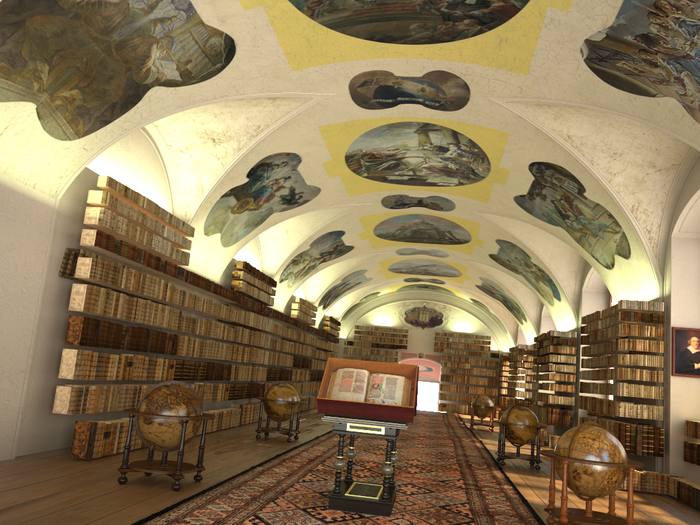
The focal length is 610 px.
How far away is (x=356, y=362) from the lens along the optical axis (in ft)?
27.6

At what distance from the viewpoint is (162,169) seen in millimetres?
14070

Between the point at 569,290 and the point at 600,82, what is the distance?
39.5 feet

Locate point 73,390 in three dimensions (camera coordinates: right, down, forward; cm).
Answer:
(-454, 211, 1000)

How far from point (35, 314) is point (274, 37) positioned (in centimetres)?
596

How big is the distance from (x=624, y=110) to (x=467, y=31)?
2927 millimetres

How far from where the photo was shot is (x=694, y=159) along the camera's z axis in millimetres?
11919

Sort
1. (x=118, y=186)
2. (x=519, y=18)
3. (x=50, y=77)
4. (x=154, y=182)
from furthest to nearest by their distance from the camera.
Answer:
(x=154, y=182) > (x=118, y=186) > (x=519, y=18) > (x=50, y=77)

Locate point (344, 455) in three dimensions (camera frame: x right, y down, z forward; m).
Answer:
(-0.12, 4.19, 13.19)

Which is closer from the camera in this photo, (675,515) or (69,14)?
(69,14)

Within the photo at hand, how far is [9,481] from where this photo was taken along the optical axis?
25.8 feet

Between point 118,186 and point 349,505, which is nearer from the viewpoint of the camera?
point 349,505

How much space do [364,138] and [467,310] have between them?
2548 centimetres

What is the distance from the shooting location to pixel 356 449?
1433 centimetres

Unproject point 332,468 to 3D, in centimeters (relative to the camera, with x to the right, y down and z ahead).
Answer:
(-33, 379, 1114)

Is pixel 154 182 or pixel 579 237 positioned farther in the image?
pixel 579 237

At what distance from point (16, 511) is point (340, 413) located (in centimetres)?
379

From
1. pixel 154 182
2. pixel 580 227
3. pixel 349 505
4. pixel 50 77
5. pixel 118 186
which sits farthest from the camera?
pixel 580 227

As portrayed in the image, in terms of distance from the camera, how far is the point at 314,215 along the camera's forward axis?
20.6 meters

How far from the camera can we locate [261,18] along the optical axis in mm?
9712

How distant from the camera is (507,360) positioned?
35.5m

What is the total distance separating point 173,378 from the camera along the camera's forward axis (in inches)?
544

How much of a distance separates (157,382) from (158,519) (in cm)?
803
